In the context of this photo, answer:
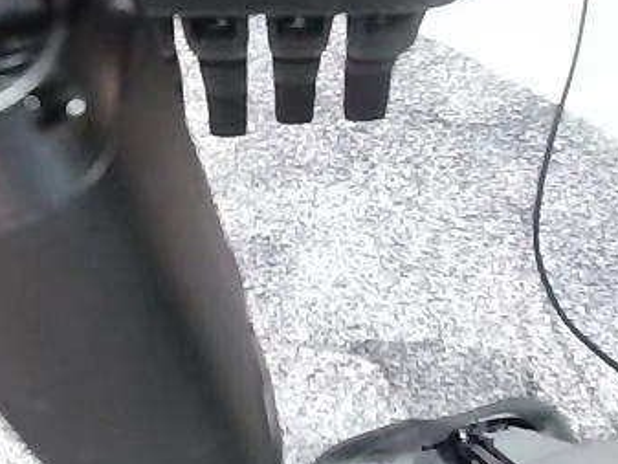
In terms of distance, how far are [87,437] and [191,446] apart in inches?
0.62

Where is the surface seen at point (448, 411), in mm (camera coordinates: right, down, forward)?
(98, 128, 432)

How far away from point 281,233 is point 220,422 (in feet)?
1.236

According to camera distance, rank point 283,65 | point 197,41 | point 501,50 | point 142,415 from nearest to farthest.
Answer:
point 142,415
point 197,41
point 283,65
point 501,50

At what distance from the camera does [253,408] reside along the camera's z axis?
0.095 meters

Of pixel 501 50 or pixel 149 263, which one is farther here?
pixel 501 50

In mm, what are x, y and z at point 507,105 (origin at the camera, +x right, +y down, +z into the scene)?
(177, -116, 516)

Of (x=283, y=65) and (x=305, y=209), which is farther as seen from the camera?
(x=305, y=209)

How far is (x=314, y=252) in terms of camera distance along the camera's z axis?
1.509 ft

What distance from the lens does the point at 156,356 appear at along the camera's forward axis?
75 mm

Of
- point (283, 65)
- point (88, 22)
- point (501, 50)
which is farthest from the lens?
point (501, 50)

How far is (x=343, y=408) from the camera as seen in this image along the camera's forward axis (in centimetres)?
42.5

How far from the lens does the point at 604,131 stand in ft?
1.679

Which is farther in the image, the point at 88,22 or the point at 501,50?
the point at 501,50

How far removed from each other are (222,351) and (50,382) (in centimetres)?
2.5

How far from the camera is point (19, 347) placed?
0.067m

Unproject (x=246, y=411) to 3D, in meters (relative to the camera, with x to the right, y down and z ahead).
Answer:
(-0.010, 0.029, 0.093)

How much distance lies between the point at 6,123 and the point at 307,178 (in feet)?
1.421

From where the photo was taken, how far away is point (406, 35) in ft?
0.362

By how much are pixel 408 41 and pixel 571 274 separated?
0.405 m

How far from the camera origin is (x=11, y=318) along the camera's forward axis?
6.4 cm

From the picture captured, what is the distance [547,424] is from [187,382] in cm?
38.9

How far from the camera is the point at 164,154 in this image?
0.230 ft
